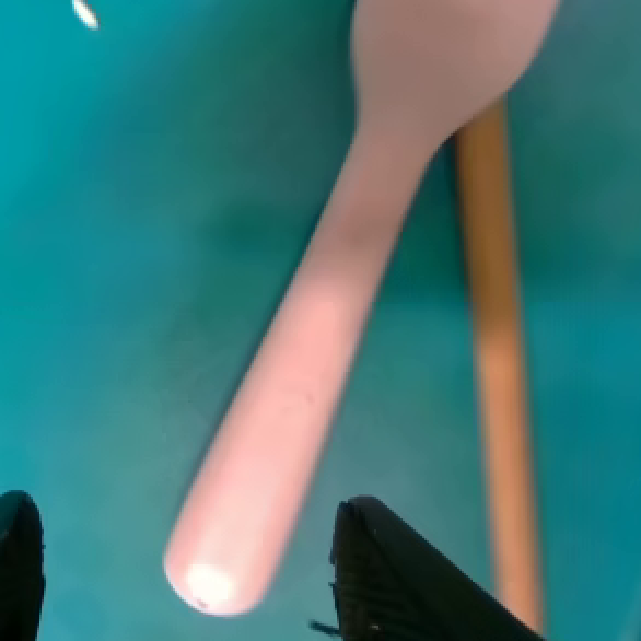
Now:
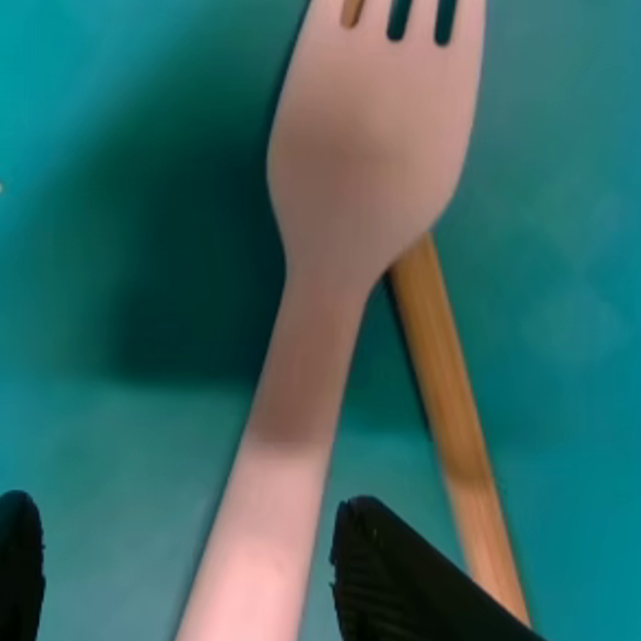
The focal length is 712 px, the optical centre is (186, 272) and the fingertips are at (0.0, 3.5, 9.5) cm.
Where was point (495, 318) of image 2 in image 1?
[551, 194]
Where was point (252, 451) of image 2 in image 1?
[300, 288]
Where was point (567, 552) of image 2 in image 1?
[579, 422]
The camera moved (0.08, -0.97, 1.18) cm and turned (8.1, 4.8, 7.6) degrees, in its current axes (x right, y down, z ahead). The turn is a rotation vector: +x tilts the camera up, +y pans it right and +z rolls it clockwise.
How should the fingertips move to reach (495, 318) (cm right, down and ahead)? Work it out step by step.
Match in image 1: (551, 194)
Lens distortion: small
Without the rotation = (551, 194) rotated by (-8.1, -4.8, -7.6) degrees = (469, 254)
Shift in y = 254 − 318 = -64 px
Pixels from centre = 254 − 272 = -18 px
Depth = (focal length × move down − pixels from centre × move ahead) / shift = (712 × (-0.97) − (-18) × 1.18) / (-64) = (-690.64 − (-21.24)) / (-64) = -669.4 / (-64) = 10.5 cm
Right of the camera = (x − centre x) × depth / focal length = (495 − 186) × 10.5 / 712 = 4.6 cm
Down from the camera = (y − centre y) × depth / focal length = (318 − 272) × 10.5 / 712 = 0.7 cm
Offset = (right, down, depth) − fingertips = (4.6, 0.7, 10.5) − (0.0, 3.5, 9.5) = (4.6, -2.8, 1.0) cm
If I closed now, would that point be between the fingertips? no
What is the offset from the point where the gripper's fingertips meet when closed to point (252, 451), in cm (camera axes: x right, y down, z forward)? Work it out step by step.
Match in image 1: (300, 288)
Lens distortion: small
Without the rotation = (300, 288) rotated by (-8.1, -4.8, -7.6) degrees = (248, 377)
Shift in y = 377 − 451 = -74 px
Pixels from centre = 377 − 272 = 105 px
Depth = (focal length × move down − pixels from centre × move ahead) / shift = (712 × (-0.97) − 105 × 1.18) / (-74) = (-690.64 − 123.9) / (-74) = -814.54 / (-74) = 11.0 cm
Right of the camera = (x − centre x) × depth / focal length = (252 − 186) × 11.0 / 712 = 1.0 cm
Down from the camera = (y − centre y) × depth / focal length = (451 − 272) × 11.0 / 712 = 2.8 cm
Offset = (right, down, depth) − fingertips = (1.0, 2.8, 11.0) − (0.0, 3.5, 9.5) = (1.0, -0.7, 1.5) cm
If I closed now, would that point be between the fingertips? no
